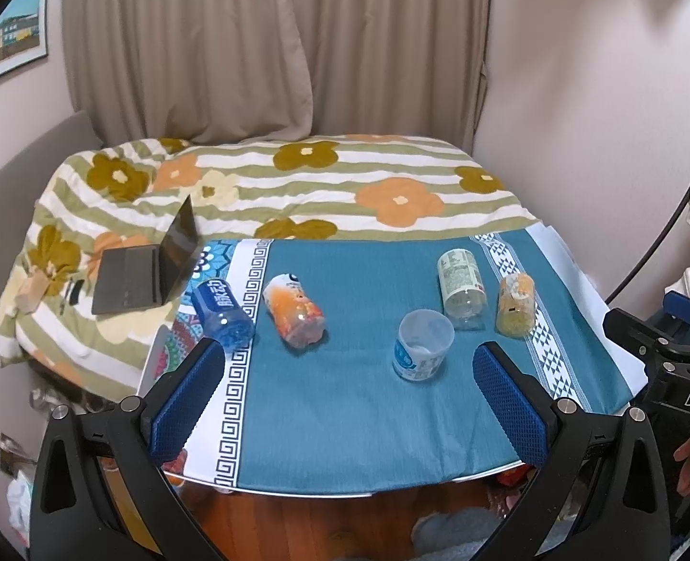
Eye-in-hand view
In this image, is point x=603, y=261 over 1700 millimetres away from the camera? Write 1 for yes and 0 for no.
0
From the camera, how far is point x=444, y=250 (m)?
0.507 metres from the camera.
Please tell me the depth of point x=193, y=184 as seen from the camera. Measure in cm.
Somewhere near 99.9 centimetres.
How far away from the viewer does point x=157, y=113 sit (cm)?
Roughly 110.3 centimetres from the viewpoint.
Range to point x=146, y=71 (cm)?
Close to 90.7 centimetres.
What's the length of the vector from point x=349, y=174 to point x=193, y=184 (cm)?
About 60.8 centimetres, straight-line.
